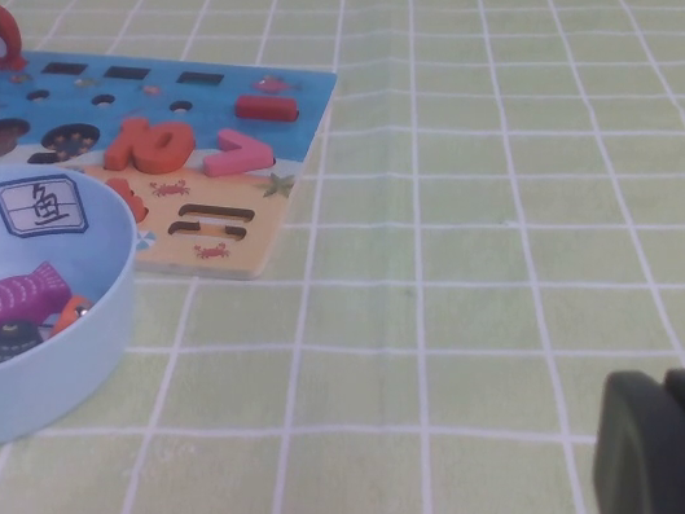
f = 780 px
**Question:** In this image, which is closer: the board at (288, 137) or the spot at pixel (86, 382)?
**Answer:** The spot at pixel (86, 382), I think.

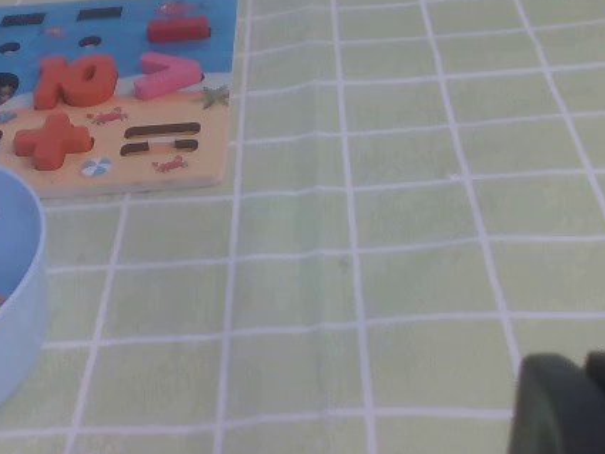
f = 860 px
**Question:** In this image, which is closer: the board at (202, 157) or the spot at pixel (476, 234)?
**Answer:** The spot at pixel (476, 234), I think.

